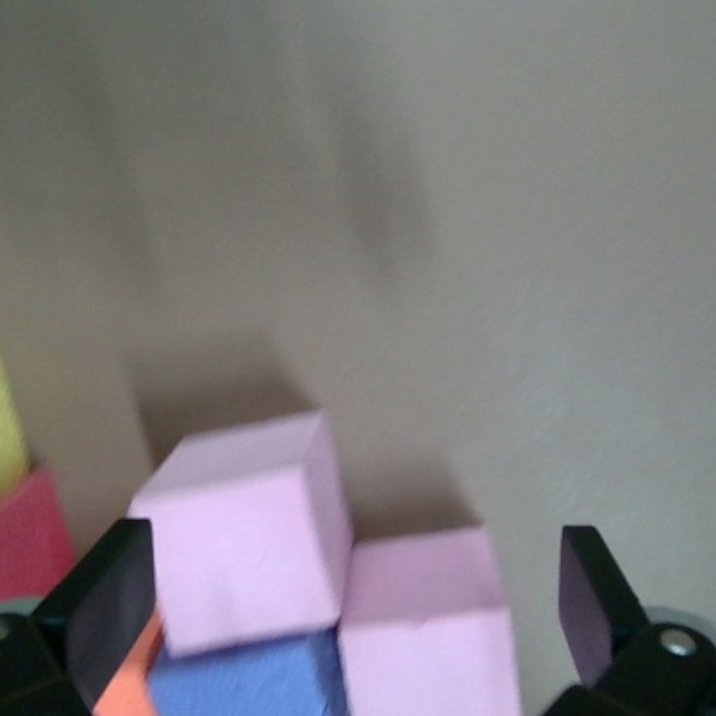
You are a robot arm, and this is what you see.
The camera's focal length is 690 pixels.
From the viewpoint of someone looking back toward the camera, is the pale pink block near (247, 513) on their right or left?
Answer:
Right.
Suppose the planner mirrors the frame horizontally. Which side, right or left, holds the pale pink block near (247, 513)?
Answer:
Right.
